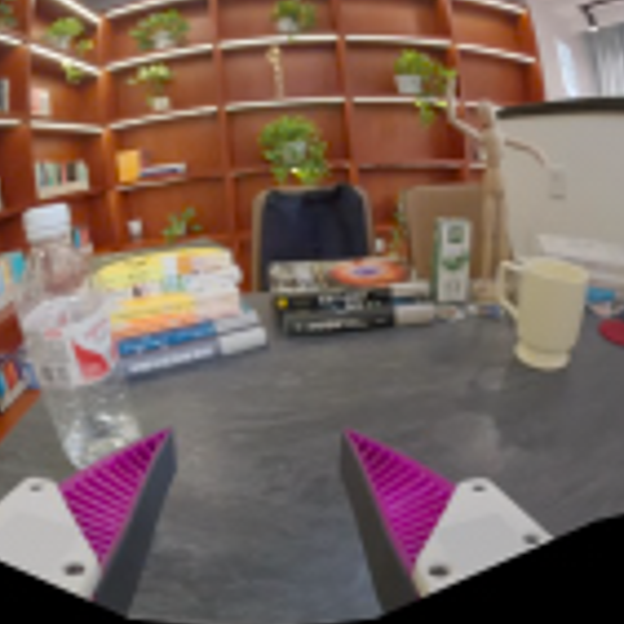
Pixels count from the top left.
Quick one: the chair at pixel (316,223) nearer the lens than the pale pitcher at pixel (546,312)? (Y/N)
N
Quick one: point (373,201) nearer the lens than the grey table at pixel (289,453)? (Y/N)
N
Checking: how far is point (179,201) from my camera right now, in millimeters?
around 2464 mm
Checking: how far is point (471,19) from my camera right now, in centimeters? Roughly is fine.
around 207 cm
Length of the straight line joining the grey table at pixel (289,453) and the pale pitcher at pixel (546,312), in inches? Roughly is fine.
around 12 in
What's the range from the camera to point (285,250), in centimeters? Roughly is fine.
around 115 cm
